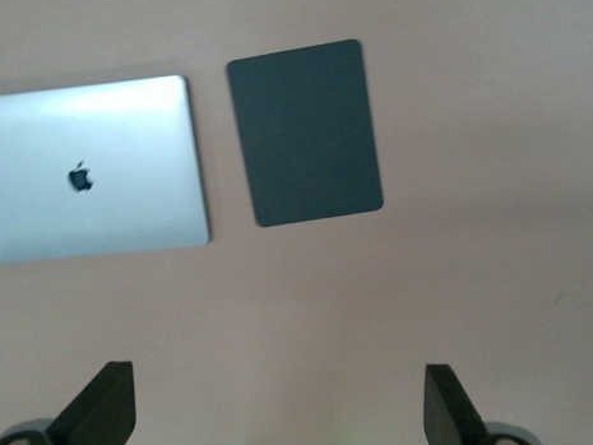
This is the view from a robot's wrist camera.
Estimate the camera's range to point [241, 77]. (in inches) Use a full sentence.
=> Measured from the camera, point [241, 77] is 23.0 inches away.
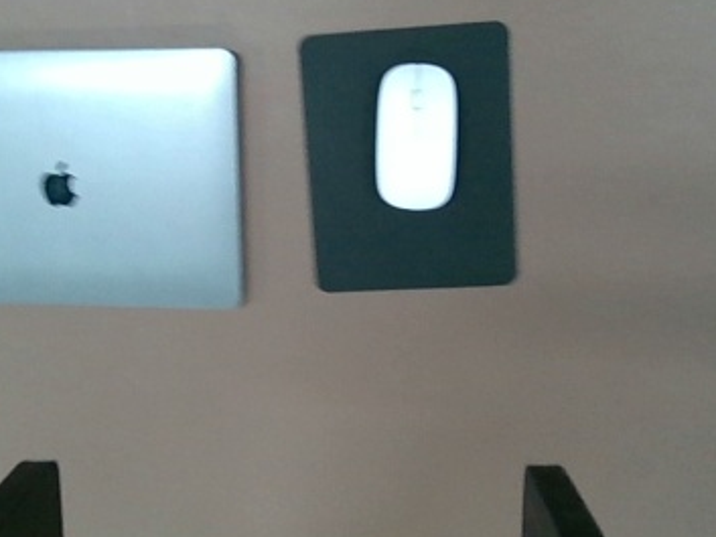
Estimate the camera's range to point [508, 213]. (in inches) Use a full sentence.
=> Measured from the camera, point [508, 213] is 24.7 inches away.
